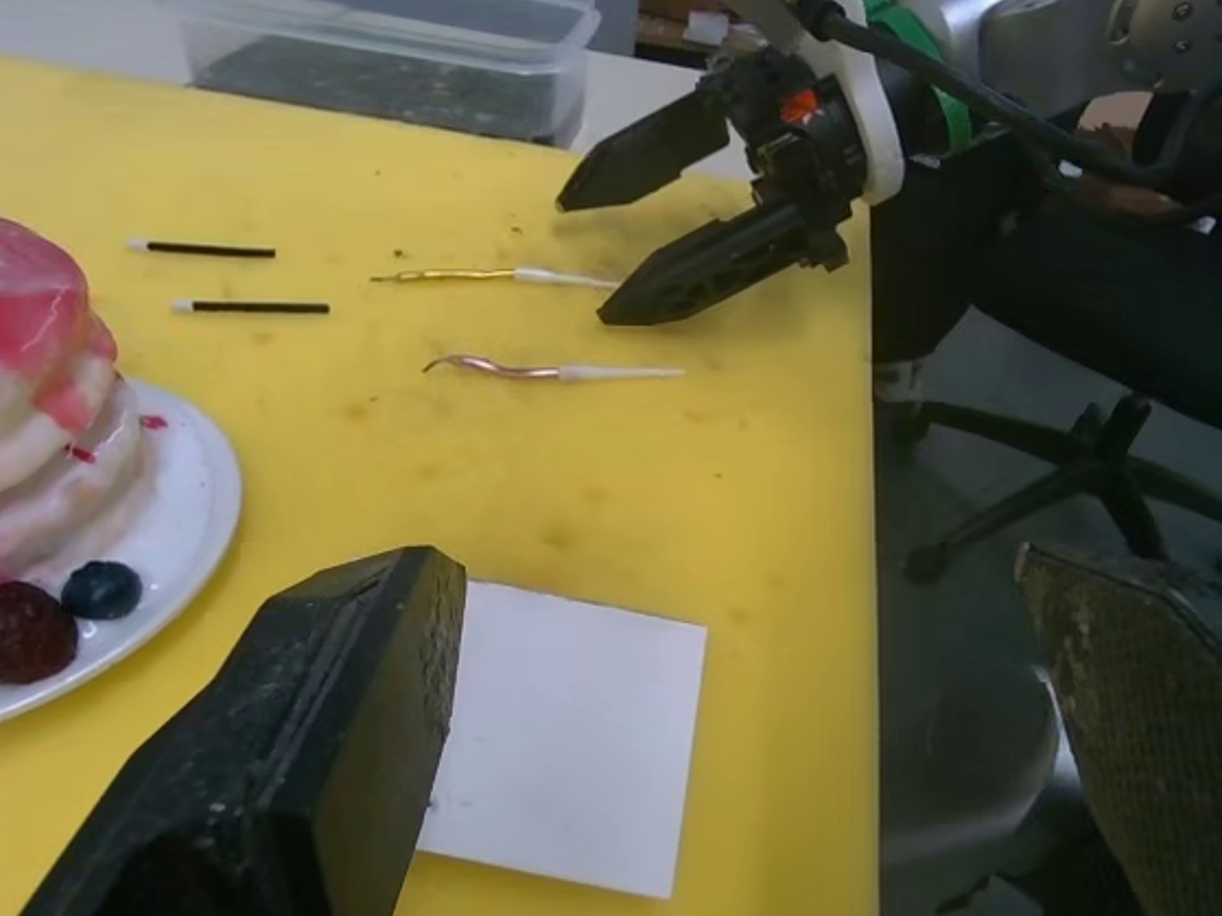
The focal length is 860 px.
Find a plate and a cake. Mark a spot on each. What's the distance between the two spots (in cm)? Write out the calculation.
Plate: at (175, 541), depth ≈ 20.0 cm
Cake: at (55, 484), depth ≈ 17.8 cm
Difference in the image plane ≈ 1.8 cm
Depth difference = 20.0 - 17.8 = 2.2 cm
Total distance = √(difference in the image plane² + depth difference²) = √(1.8² + 2.2²) = 2.8 cm
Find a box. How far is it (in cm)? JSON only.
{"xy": [488, 60], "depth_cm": 42.0}
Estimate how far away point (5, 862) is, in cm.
15.2
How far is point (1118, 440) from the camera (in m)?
1.19
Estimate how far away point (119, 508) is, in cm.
19.5
